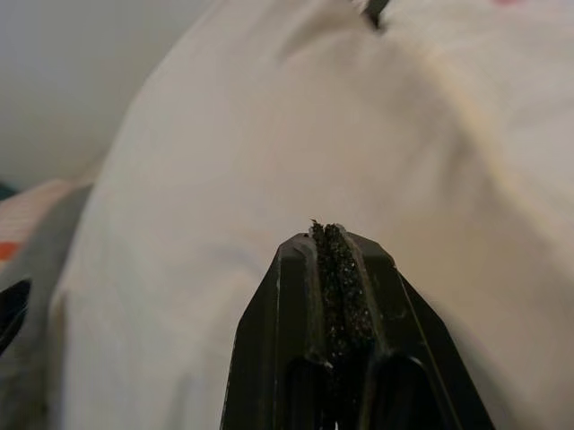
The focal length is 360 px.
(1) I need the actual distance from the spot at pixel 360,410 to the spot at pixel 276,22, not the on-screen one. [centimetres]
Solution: 30.3 cm
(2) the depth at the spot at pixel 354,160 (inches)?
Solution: 6.7 in
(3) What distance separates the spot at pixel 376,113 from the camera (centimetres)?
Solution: 19.5 cm
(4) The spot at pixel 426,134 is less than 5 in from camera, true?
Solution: nope
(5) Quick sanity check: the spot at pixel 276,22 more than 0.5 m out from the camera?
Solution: nope
